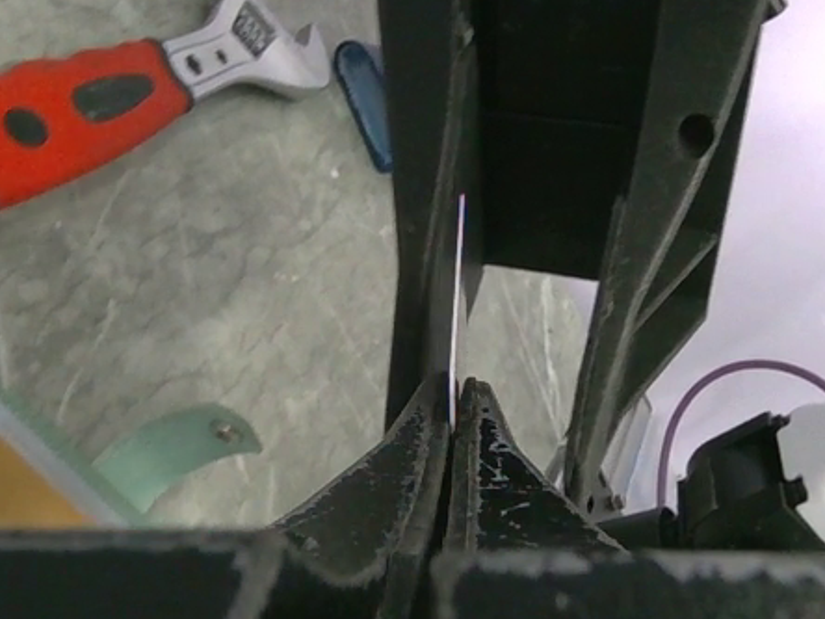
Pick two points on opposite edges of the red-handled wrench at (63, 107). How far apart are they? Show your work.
Real size ≈ 3.7 cm
Edges: (45, 58), (88, 172)
Size in the image = √((88 - 45)² + (172 - 58)²) = 122 px
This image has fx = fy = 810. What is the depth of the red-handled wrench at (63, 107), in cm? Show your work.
Distance from the camera = focal length × real size / size in the image = 810 × 3.7 / 122 = 24.6 cm
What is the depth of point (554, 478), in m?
0.50
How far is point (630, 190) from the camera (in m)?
0.17
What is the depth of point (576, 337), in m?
0.63
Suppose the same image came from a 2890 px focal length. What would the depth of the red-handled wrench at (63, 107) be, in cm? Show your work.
Distance from the camera = focal length × real size / size in the image = 2890 × 3.7 / 122 = 87.6 cm
